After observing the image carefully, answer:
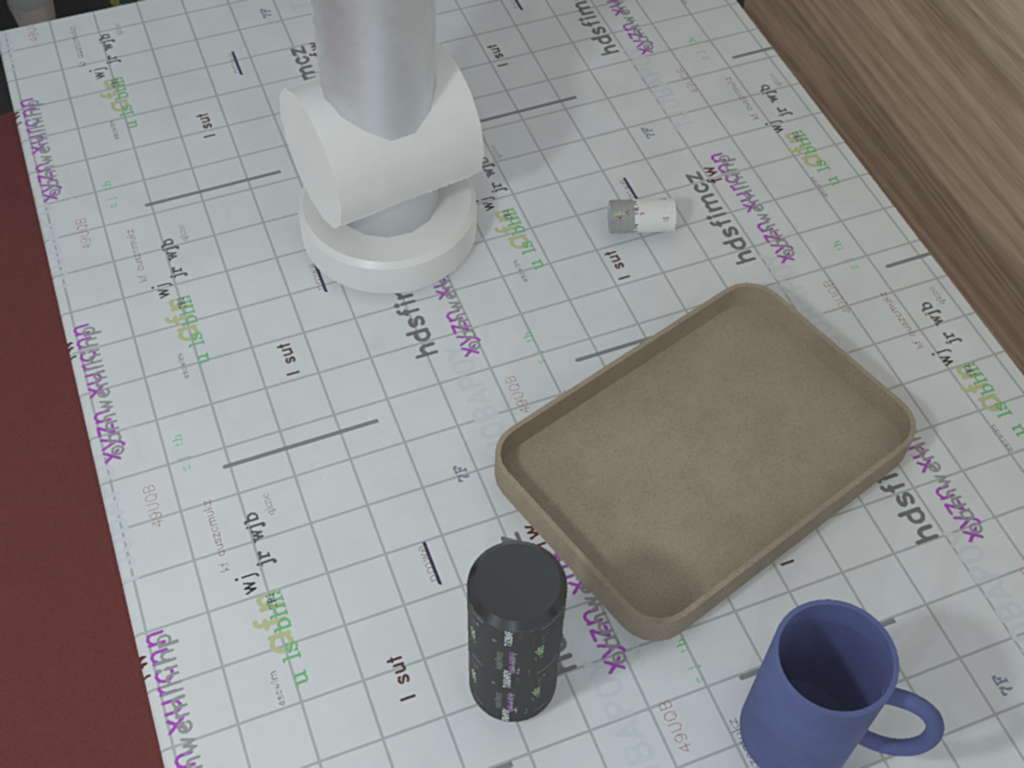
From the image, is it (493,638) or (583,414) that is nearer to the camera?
(493,638)

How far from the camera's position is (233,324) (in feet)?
3.037

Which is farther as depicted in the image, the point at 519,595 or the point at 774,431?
the point at 774,431

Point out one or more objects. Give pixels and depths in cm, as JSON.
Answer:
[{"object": "can", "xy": [515, 629], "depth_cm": 64.7}, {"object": "mug", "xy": [831, 677], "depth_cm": 74.7}]

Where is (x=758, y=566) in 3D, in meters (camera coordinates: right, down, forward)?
(0.157, 0.116, 0.802)

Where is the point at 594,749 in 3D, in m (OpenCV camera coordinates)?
(0.049, 0.216, 0.744)

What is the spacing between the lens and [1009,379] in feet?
2.983

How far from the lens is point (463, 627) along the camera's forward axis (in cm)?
78.8

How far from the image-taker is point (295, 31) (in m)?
1.120

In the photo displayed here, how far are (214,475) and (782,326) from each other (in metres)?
0.420

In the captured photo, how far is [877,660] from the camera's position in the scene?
2.264ft

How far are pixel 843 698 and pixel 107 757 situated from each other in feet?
3.034

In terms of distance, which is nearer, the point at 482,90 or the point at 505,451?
the point at 505,451

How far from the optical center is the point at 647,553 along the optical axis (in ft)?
2.683

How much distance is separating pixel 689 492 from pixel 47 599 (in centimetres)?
94.4

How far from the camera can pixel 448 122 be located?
2.843ft

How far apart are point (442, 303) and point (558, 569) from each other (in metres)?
0.327

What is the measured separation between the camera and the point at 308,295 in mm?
943
